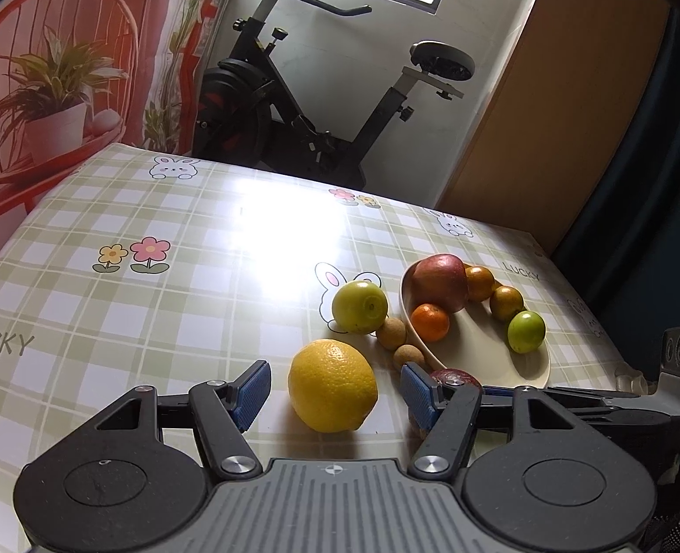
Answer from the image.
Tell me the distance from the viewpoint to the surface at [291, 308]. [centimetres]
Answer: 29.1
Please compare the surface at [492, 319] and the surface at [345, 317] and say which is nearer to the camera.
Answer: surface at [345, 317]
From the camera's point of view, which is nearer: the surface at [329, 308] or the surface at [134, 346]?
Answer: surface at [134, 346]
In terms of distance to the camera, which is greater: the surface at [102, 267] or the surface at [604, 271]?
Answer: surface at [604, 271]
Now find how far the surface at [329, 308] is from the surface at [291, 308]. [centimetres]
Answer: 3.6
